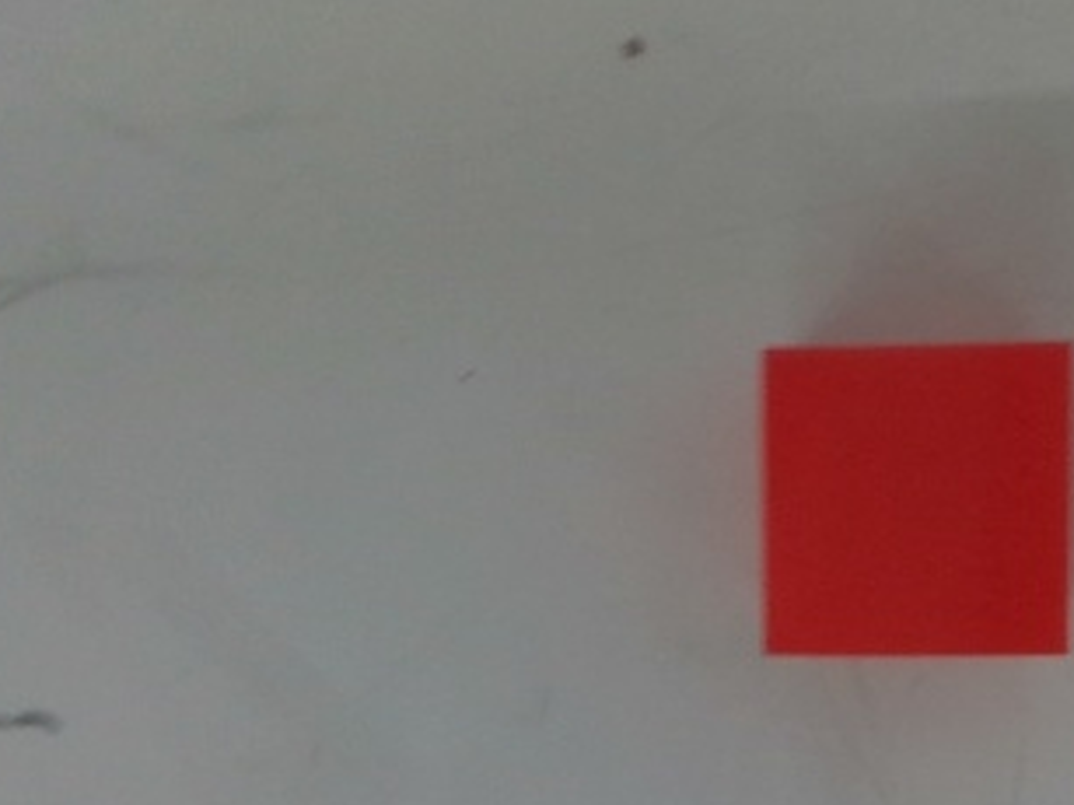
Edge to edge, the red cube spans 49 mm.
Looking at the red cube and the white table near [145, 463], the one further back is the white table.
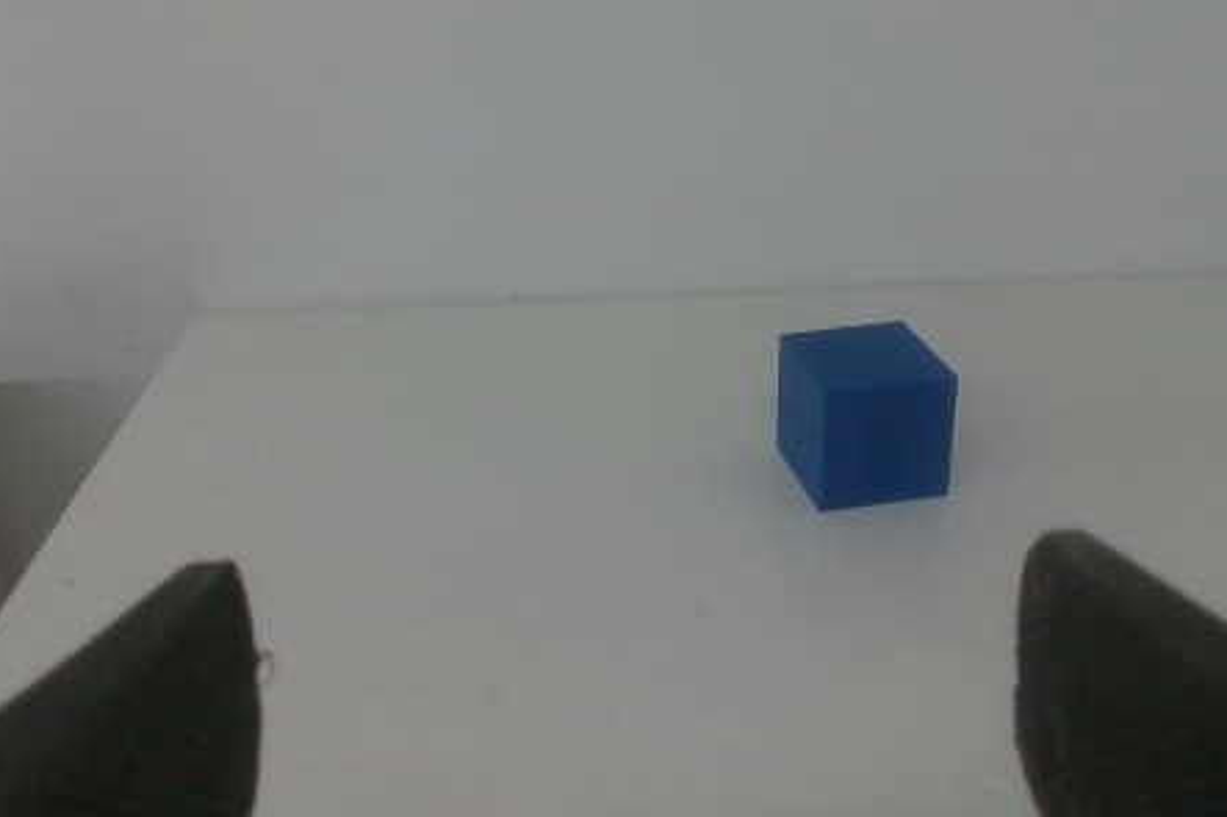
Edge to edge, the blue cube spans 68 mm.
